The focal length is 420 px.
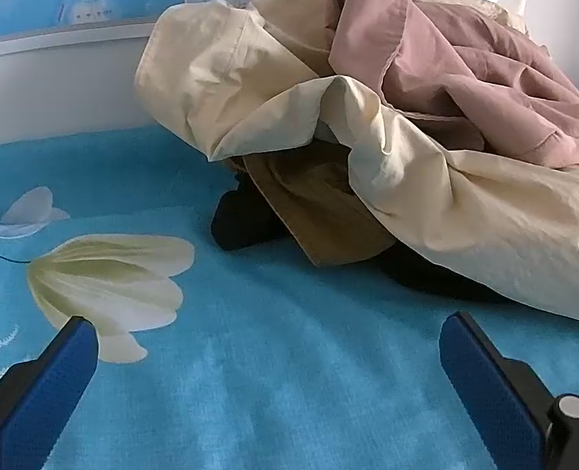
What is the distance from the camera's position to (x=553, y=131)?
0.230m

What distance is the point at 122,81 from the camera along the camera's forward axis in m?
0.355

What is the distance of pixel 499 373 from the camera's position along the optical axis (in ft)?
0.278

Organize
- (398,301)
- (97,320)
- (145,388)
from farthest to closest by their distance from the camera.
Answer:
1. (398,301)
2. (97,320)
3. (145,388)

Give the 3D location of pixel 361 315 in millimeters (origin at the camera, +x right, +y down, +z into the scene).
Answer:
(48, 54, 282)

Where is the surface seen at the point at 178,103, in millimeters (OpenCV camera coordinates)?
(-73, -86, 266)

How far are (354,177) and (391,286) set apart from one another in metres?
0.096

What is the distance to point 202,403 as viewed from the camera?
21.9cm

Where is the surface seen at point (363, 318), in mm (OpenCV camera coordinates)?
(49, 56, 279)

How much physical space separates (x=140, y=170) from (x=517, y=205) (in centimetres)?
32.1

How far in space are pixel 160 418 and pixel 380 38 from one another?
0.865 ft

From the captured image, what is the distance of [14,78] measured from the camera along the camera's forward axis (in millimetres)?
316

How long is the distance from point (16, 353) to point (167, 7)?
303 mm

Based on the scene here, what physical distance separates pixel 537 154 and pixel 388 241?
0.382 ft

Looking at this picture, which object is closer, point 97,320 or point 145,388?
point 145,388

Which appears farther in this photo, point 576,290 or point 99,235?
point 99,235

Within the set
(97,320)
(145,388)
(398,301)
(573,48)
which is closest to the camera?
(145,388)

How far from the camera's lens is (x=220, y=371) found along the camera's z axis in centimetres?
23.8

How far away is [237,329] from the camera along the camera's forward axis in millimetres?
265

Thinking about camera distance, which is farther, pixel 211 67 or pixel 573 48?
pixel 573 48

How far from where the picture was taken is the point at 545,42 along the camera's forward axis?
18.32 inches

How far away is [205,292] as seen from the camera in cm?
28.6

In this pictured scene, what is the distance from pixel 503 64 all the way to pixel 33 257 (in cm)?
41.5
